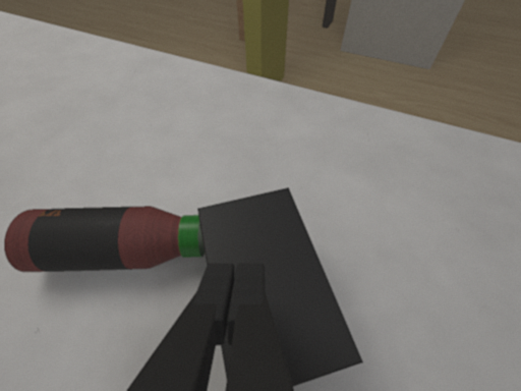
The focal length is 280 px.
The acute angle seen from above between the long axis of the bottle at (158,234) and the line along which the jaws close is 2°.
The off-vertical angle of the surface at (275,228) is 90°.
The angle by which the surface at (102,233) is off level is 21°.
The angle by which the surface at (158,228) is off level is 23°.
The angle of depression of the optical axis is 54°.
